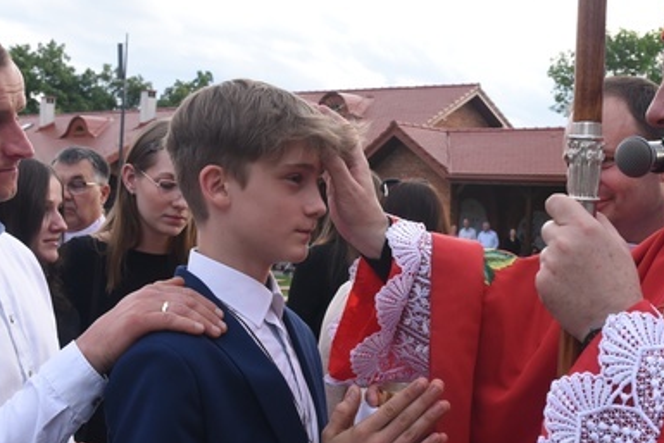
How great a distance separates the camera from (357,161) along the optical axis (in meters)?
2.33

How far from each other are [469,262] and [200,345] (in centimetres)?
75

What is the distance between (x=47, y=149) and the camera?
3421cm

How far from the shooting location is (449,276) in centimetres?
225

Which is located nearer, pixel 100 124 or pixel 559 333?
pixel 559 333

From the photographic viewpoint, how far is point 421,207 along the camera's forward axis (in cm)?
428

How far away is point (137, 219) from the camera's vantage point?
4.13 meters

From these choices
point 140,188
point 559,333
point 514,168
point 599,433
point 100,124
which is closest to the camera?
point 599,433

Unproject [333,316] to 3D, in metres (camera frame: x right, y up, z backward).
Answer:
(0.01, -0.33, -3.44)

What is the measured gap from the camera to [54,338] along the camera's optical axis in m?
2.56

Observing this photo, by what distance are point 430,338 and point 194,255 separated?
1.88 feet

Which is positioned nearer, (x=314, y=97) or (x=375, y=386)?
(x=375, y=386)

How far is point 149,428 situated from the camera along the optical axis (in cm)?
171

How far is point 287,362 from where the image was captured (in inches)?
82.0

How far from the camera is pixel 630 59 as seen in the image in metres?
48.3

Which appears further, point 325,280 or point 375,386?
point 325,280

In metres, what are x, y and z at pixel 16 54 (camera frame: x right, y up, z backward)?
(-17.99, 9.57, -56.90)

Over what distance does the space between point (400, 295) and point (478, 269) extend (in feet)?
0.65

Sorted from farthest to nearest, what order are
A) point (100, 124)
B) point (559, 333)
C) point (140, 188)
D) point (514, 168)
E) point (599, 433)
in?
point (100, 124) → point (514, 168) → point (140, 188) → point (559, 333) → point (599, 433)

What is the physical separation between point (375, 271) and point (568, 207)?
660 millimetres

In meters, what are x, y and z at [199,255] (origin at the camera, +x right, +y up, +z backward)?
(-0.27, -0.07, -2.04)

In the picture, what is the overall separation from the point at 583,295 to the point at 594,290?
21 millimetres

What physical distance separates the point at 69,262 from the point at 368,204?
220 cm
